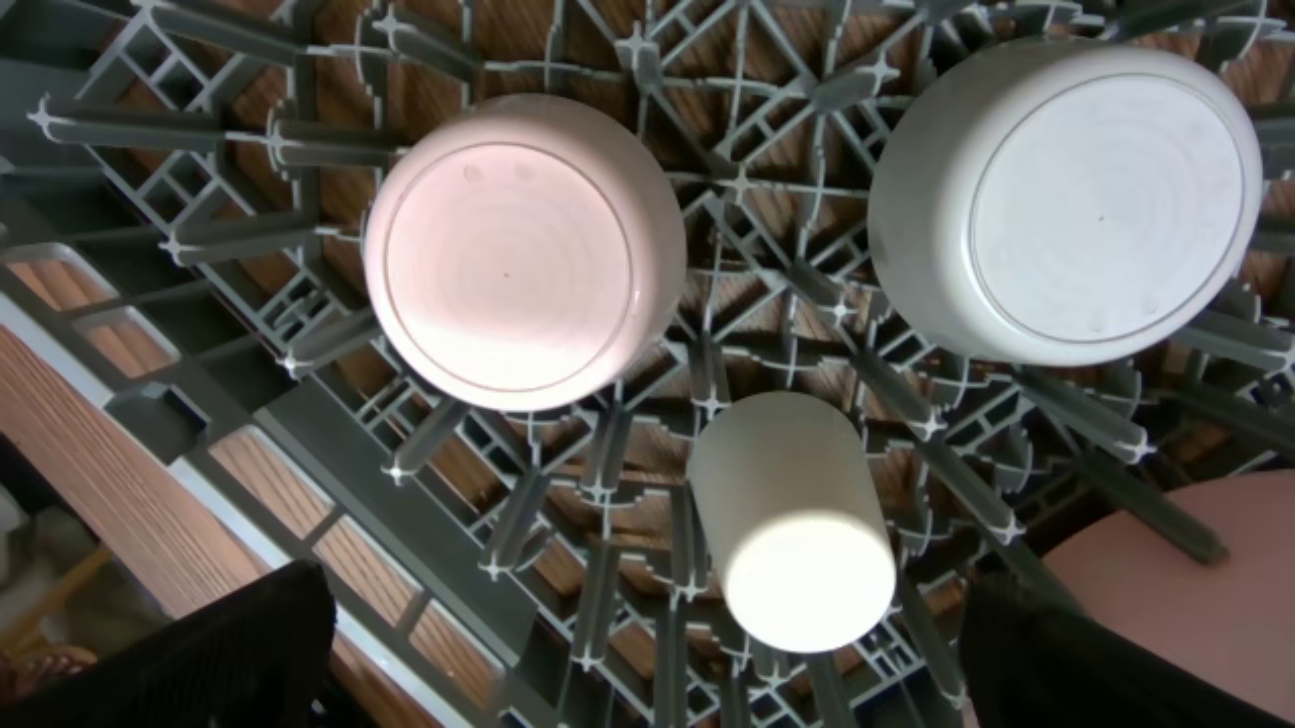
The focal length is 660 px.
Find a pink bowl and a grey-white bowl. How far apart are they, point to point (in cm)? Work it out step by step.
Pink bowl: at (523, 247), depth ≈ 20.7 cm
Grey-white bowl: at (1079, 193), depth ≈ 19.9 cm
Gap in the image plane ≈ 17.2 cm
Depth gap = 20.7 - 19.9 = 0.8 cm
Distance = sqrt(gap in the image plane^2 + depth gap^2) = sqrt(17.2^2 + 0.8^2) = 17.2 cm
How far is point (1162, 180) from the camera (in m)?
0.196
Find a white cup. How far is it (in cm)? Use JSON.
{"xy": [796, 528], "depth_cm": 20.9}
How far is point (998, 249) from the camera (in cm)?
20.5
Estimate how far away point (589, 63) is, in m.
0.269
